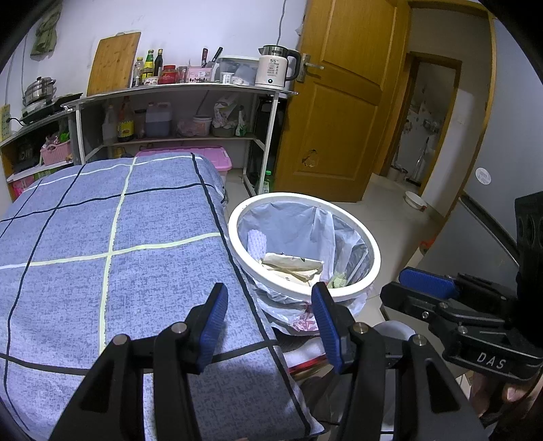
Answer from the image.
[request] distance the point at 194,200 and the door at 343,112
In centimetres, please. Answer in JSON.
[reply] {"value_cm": 115}
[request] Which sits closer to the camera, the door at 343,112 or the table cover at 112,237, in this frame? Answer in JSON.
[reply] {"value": "table cover"}
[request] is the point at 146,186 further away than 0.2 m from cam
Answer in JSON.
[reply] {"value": true}
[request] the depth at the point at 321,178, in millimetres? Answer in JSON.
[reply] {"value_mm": 1310}
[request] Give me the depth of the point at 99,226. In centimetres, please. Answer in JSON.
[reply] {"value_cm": 23}
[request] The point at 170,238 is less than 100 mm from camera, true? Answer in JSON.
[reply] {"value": false}
